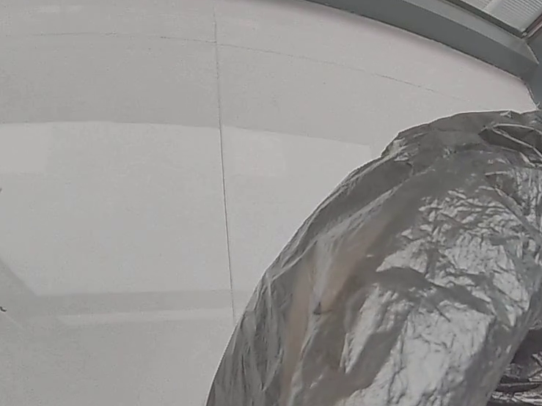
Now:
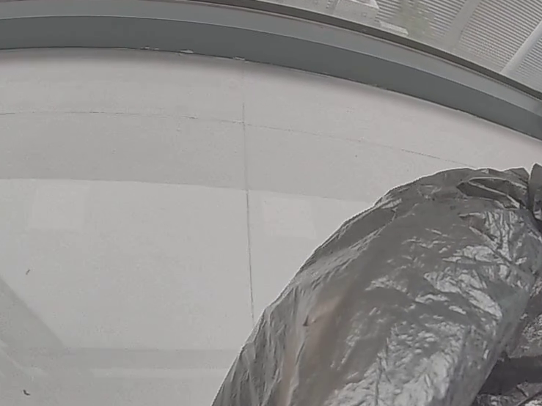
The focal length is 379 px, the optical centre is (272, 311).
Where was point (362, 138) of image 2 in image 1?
[337, 63]
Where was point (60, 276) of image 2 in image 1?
[29, 200]
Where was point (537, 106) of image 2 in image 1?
[513, 42]
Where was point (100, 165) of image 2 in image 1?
[67, 88]
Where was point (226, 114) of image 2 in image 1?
[197, 36]
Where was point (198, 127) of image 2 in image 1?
[168, 49]
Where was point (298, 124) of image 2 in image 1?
[271, 47]
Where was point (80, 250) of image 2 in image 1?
[49, 173]
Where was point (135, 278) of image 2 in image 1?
[107, 199]
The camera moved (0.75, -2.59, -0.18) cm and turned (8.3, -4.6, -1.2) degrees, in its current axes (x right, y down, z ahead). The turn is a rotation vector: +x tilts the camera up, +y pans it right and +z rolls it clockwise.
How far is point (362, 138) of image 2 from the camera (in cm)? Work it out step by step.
Match in image 1: (337, 63)
Lens distortion: too large to triangulate
Depth: about 48.7 cm
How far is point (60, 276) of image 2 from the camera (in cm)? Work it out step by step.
Match in image 1: (29, 200)
Lens distortion: too large to triangulate
Depth: about 32.6 cm
